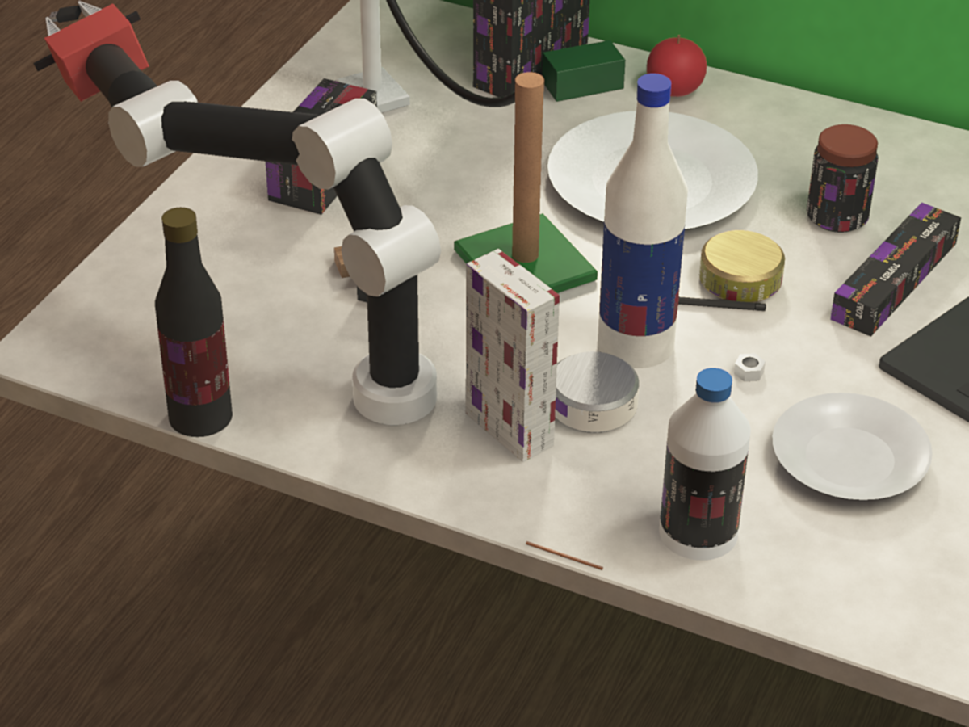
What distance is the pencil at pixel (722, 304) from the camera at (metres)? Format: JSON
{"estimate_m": 2.07}
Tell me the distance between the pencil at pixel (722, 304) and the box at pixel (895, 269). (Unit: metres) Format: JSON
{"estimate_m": 0.18}
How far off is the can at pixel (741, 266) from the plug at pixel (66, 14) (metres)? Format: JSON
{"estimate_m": 0.73}
